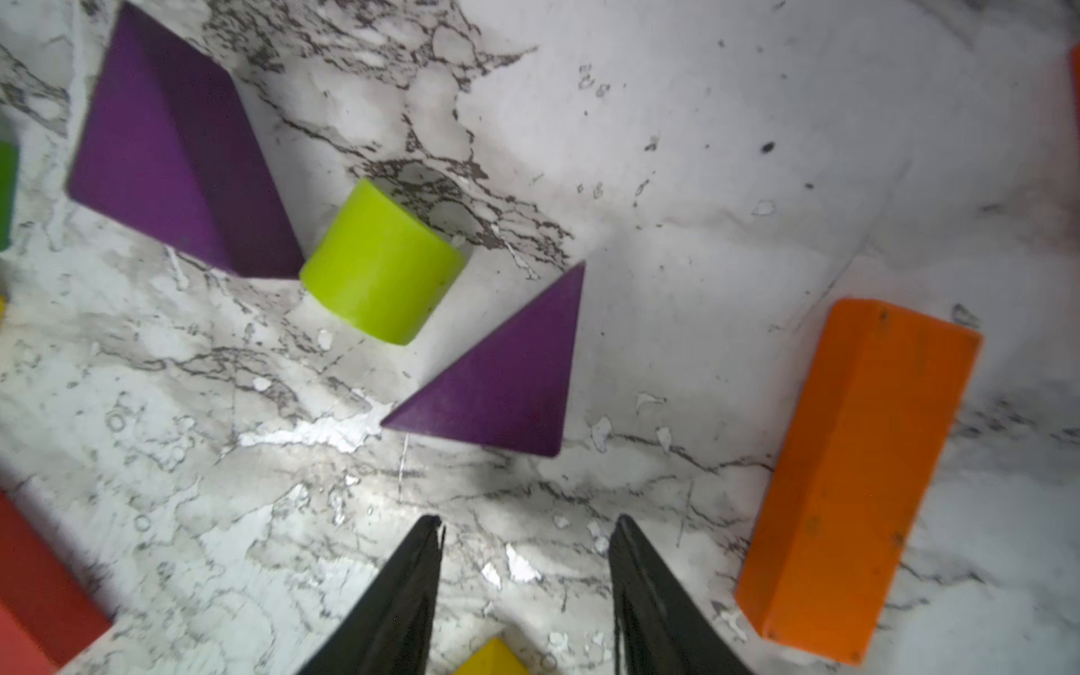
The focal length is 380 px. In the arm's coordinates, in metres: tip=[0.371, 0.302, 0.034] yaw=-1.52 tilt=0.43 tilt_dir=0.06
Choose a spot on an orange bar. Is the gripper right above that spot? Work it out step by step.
Orange bar: at (846, 478)
Where the gripper would land: (530, 506)
Gap right in the image ≈ 0.082 m
Gap up in the image ≈ 0.014 m
Image right, in the arm's axes = (cos(yaw), sin(yaw)) = (cos(-1.52), sin(-1.52)) = (0.051, -0.999)
Image up, in the arm's axes = (-sin(yaw), cos(yaw)) = (0.999, 0.051)
Move = gap right × image right + gap up × image up = 0.082 × (0.051, -0.999) + 0.014 × (0.999, 0.051) = (0.018, -0.081) m
Target = tip + move = (0.371, 0.302) + (0.018, -0.081) = (0.389, 0.221) m
Distance to move = √(0.018² + (-0.081)²) = 0.083 m
Lined up (within 0.02 m)? 0.083 ≥ 0.02, so no
